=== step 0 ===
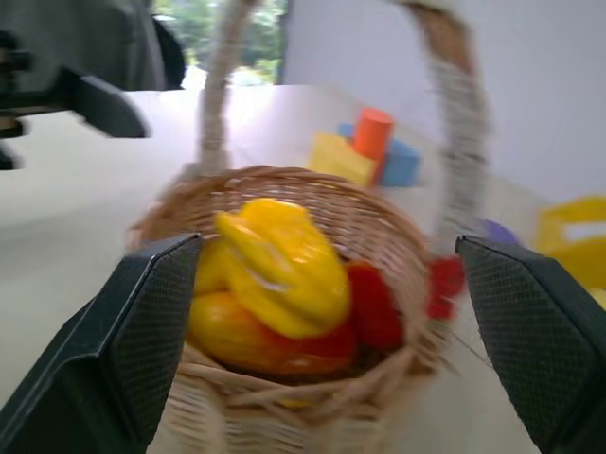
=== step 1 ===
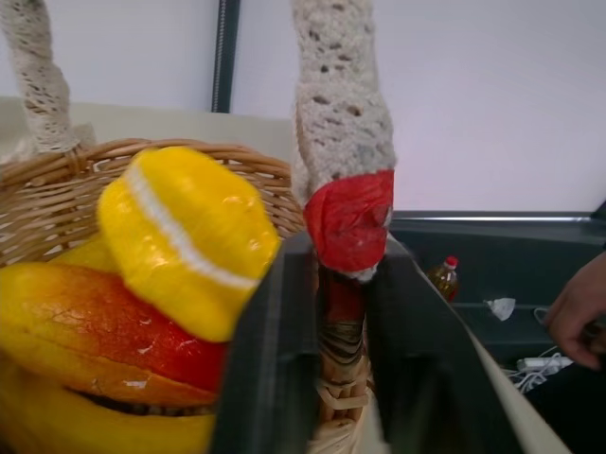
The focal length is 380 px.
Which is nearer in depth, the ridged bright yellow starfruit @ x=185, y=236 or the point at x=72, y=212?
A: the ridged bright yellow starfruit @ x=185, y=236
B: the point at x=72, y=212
A: the ridged bright yellow starfruit @ x=185, y=236
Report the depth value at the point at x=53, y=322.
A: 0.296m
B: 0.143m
B: 0.143m
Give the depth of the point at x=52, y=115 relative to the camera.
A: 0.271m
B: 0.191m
B: 0.191m
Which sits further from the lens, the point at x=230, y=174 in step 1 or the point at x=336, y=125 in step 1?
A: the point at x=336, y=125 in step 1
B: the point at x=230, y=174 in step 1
B: the point at x=230, y=174 in step 1
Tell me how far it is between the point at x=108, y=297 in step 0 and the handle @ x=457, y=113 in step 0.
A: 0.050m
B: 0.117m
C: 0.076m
B: 0.117m
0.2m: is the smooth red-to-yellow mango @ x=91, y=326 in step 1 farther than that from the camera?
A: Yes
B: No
B: No
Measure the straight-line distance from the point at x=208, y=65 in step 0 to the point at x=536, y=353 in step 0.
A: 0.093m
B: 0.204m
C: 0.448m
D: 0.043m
B: 0.204m
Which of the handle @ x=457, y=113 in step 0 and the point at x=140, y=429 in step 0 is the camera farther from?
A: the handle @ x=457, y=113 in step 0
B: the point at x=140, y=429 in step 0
A: the handle @ x=457, y=113 in step 0
